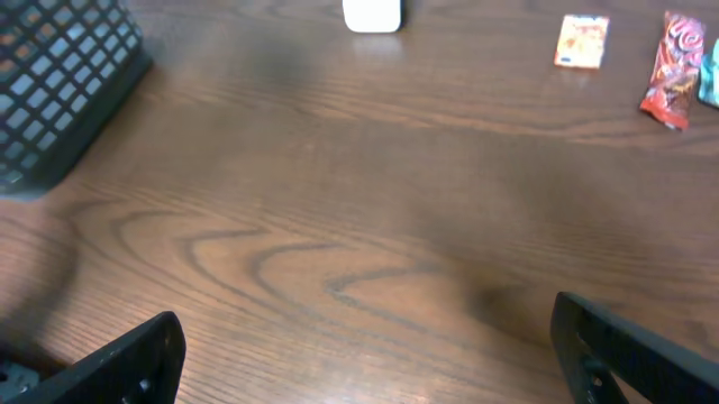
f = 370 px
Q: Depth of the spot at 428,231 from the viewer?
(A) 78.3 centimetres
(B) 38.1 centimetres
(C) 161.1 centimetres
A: B
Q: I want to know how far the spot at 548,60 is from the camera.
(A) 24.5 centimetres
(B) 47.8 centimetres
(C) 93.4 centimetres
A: B
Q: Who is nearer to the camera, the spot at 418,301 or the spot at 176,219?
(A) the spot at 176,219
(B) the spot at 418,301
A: B
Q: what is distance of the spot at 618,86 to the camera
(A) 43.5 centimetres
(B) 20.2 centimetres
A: A
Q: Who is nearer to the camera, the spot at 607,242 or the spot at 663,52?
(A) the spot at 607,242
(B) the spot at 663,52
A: A
